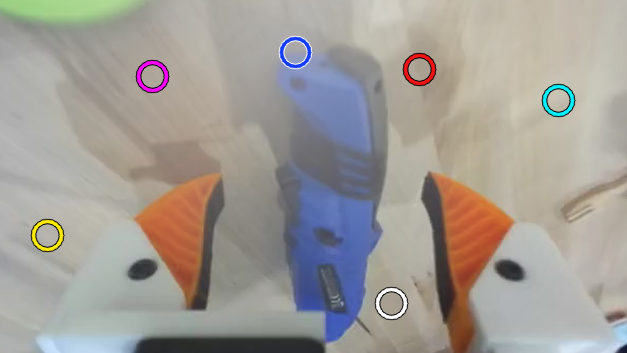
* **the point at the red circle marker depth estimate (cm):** 18.8
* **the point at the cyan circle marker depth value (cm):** 22.2
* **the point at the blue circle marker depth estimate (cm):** 16.9
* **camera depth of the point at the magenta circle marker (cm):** 16.3
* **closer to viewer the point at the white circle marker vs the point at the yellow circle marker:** point at the yellow circle marker
